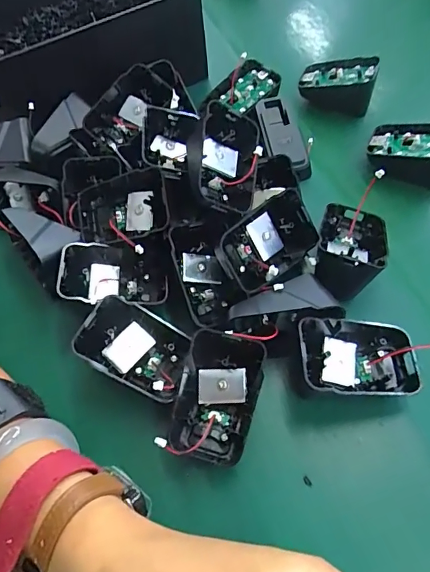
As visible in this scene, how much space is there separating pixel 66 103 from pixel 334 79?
0.238 metres

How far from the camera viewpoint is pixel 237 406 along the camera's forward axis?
0.263 metres

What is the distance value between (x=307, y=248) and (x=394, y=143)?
0.144 m

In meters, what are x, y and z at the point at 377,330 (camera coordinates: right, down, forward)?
(0.096, 0.026, 0.266)

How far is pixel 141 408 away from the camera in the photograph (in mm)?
277

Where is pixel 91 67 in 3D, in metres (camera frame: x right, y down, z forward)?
(-0.106, -0.188, 0.387)

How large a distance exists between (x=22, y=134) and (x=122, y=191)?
5.16 inches

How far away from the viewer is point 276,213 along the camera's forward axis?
291 millimetres

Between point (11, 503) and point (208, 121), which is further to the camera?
point (208, 121)

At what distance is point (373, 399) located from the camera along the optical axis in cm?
27.2

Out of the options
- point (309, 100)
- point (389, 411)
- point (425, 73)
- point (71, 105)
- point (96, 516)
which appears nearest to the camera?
point (96, 516)

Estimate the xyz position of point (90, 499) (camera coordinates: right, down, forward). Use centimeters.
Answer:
(-5.0, 8.5, 17.9)

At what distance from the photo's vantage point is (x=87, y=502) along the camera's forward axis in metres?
0.178

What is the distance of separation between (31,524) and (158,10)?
0.381m

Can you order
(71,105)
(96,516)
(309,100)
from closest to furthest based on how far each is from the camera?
(96,516) < (71,105) < (309,100)

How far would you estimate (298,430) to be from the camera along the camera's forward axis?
0.275 metres

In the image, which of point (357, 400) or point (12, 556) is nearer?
point (12, 556)

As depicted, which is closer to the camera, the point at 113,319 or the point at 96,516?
the point at 96,516

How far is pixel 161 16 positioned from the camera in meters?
0.380

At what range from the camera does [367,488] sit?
27.4 centimetres

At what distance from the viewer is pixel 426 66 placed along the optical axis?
0.800 m

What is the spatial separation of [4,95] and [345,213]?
0.286m

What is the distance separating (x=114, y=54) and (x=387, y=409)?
0.350m
